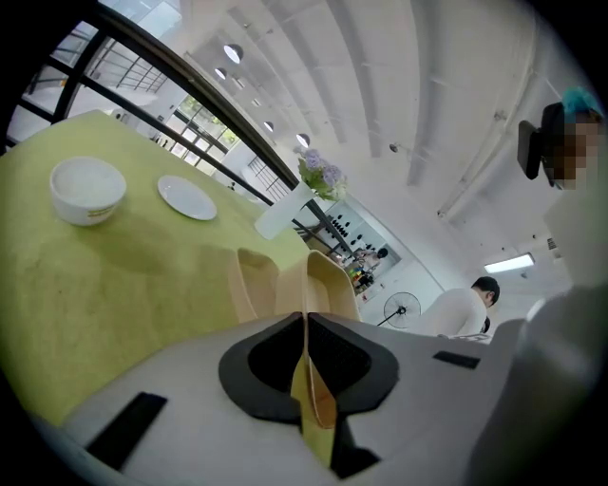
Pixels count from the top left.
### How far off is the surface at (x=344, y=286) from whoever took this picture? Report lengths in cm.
18cm

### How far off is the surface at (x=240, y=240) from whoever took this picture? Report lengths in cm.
36cm

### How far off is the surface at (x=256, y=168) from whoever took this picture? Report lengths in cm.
517cm

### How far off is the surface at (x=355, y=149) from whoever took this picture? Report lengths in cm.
416cm

